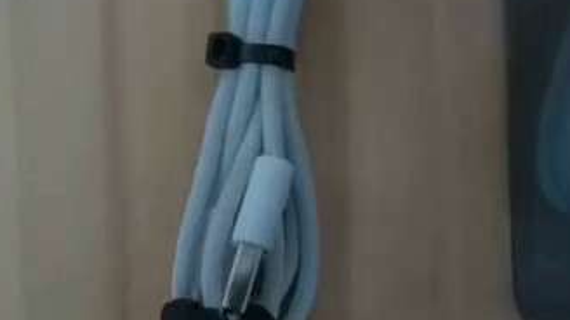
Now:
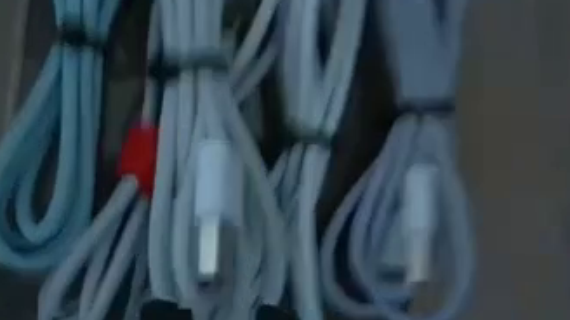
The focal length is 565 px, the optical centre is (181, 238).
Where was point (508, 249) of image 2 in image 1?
out of view
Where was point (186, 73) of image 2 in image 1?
moved
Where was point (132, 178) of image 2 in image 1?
moved
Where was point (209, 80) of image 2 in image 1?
moved
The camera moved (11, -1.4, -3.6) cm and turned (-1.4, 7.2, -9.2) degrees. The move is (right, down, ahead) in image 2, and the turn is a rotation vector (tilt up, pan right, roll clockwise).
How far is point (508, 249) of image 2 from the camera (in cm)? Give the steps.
Match in image 1: out of view, so can't triangulate
Depth by eye: about 17.2 cm
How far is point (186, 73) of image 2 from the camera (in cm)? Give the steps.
Match in image 1: it moved, so can't triangulate
Depth by eye: about 13.7 cm
